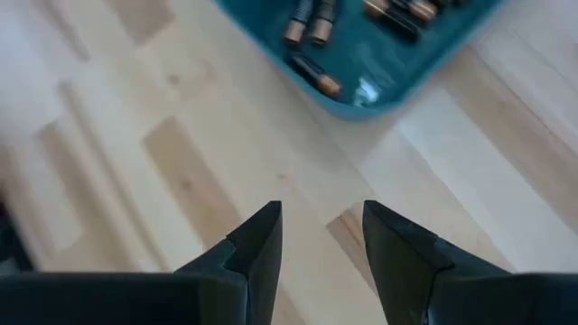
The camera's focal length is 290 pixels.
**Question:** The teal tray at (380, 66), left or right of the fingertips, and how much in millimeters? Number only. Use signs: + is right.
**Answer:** +56

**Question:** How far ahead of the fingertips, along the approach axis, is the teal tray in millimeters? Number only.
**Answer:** 139

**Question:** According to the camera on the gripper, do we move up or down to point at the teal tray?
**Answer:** up

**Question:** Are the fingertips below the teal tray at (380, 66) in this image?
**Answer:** yes

